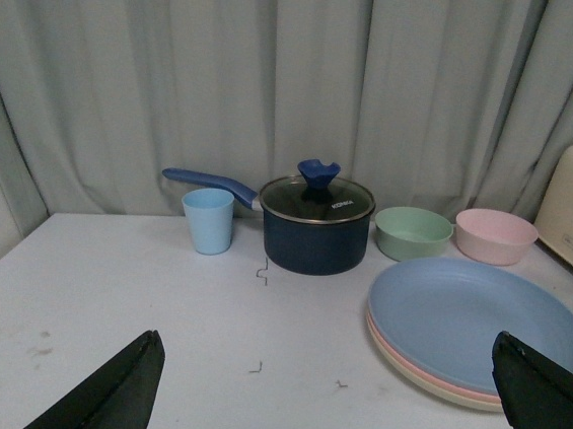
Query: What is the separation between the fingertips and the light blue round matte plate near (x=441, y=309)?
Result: 0.45m, roughly.
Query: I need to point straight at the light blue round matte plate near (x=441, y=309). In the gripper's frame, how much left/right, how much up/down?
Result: You'd move 0.19m right and 0.25m down.
